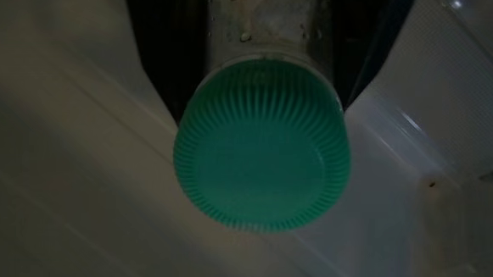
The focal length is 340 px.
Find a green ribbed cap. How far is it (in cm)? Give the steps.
Position in the image: (261, 148)
Endpoints: (175, 145), (347, 145)
Apparent size = 347 − 175 = 172 px
Real size ≈ 3.4 cm
Depth = focal length × real size / apparent size = 340 × 3.4 / 172 = 6.7 cm
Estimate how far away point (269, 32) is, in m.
0.069
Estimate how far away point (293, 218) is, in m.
0.072
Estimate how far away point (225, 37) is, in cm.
7.1
